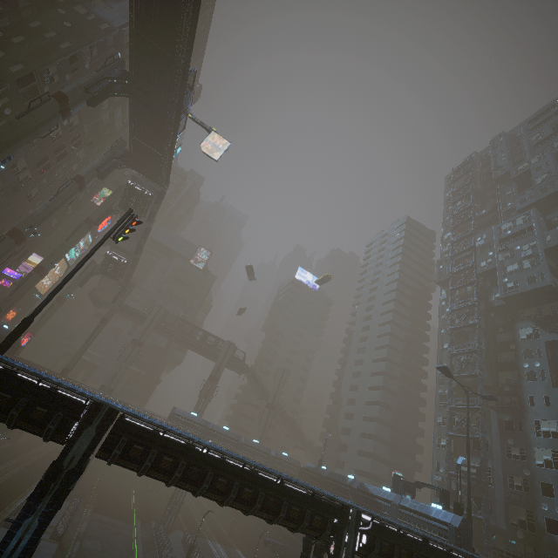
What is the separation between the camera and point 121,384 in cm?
6097

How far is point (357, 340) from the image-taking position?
70.0 metres

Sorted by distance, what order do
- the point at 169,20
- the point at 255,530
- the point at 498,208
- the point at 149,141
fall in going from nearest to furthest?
the point at 169,20, the point at 149,141, the point at 255,530, the point at 498,208

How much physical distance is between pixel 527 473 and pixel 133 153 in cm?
5992

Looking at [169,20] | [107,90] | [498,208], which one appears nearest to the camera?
[169,20]

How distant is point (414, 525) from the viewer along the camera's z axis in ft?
81.0

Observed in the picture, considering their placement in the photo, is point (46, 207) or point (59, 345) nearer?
point (46, 207)

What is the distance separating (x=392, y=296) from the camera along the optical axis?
67188mm

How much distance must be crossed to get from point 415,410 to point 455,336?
1971 centimetres

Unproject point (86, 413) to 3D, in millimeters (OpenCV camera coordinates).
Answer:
(-8016, 5616, 11633)

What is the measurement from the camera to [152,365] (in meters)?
65.2

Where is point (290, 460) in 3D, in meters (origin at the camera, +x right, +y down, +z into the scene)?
(2.01, 31.01, 47.59)

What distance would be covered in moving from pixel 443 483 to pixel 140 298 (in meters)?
71.4

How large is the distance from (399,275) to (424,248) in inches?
650

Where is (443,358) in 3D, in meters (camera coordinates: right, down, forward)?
(27.47, 13.33, 46.62)

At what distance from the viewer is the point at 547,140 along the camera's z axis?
52.8 meters

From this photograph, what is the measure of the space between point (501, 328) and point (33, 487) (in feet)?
217

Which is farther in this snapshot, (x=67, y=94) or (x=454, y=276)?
(x=454, y=276)

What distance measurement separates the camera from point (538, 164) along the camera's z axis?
48781 millimetres

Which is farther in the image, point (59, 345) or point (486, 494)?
point (59, 345)

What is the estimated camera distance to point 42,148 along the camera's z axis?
114 ft

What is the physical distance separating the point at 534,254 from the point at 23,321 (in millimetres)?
55303

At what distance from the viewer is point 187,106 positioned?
1268 inches
